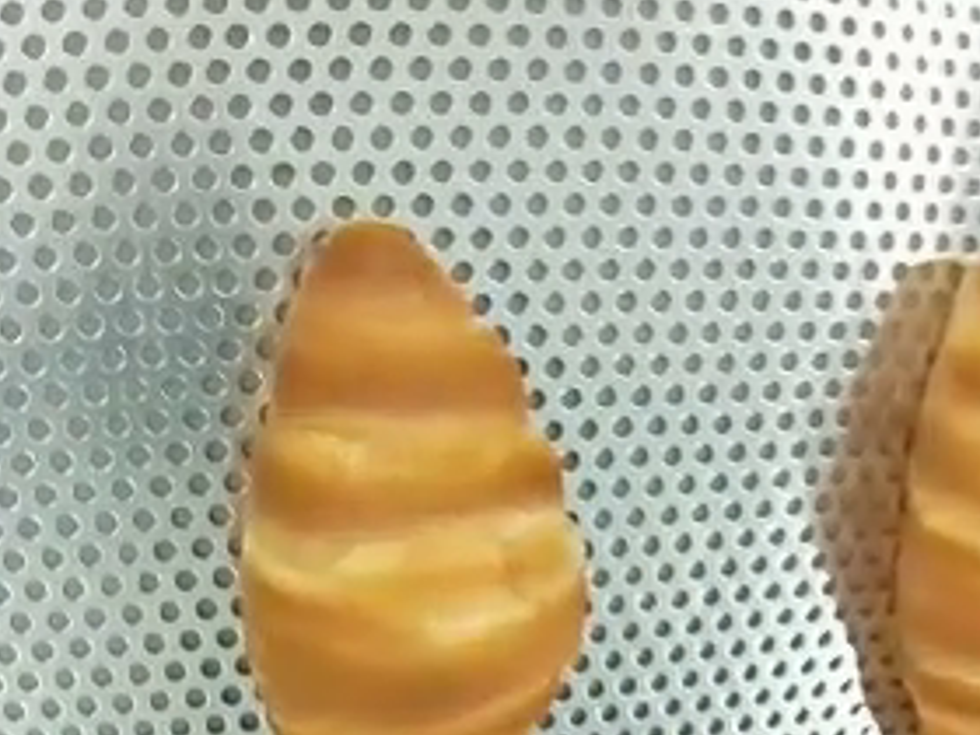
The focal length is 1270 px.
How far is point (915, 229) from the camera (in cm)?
27.1
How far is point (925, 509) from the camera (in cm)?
27.0
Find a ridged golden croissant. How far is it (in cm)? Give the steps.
Location: (407, 540)
Edges: (243, 567), (582, 567)
Apparent span = 582 - 243 = 339 px
True span ~ 6.5 cm
Depth = focal length * true span / apparent span = 1270 * 6.5 / 339 = 24.4 cm
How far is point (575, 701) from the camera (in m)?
0.294
